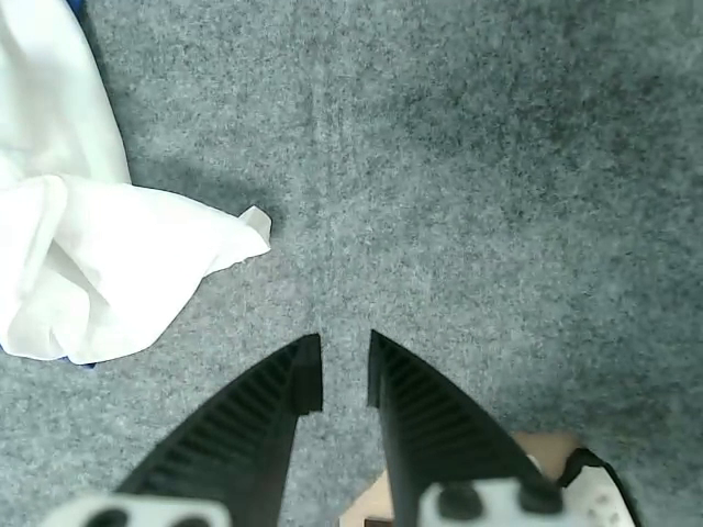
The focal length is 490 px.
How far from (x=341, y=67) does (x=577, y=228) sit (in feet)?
0.392

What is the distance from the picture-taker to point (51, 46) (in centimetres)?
19.8

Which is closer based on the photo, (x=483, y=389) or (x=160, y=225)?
(x=160, y=225)

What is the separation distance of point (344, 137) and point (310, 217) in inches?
1.47

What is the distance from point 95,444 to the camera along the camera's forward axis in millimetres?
257

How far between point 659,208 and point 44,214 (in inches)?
9.47

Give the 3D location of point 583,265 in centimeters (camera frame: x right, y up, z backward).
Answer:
(10.1, 0.0, -21.4)

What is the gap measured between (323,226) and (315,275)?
0.89 inches

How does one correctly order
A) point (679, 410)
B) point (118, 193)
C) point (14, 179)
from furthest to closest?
point (679, 410)
point (118, 193)
point (14, 179)

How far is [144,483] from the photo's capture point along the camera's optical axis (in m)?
0.078

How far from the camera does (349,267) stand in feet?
0.730

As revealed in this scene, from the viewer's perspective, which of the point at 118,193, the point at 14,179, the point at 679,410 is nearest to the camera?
the point at 14,179

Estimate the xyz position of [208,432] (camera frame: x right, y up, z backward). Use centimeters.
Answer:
(-2.6, -3.1, -9.2)

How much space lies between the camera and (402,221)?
0.707ft

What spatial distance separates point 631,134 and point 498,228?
0.063 m

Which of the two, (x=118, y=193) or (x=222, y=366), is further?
(x=222, y=366)

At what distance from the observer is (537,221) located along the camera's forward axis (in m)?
0.211

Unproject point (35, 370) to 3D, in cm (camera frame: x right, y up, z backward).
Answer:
(-15.7, -5.3, -24.9)

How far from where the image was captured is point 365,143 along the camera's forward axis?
0.209m

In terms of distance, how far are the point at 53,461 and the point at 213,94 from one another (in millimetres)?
208

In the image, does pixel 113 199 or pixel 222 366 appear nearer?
pixel 113 199

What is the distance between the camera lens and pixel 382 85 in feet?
0.665

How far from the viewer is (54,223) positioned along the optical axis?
0.186 metres
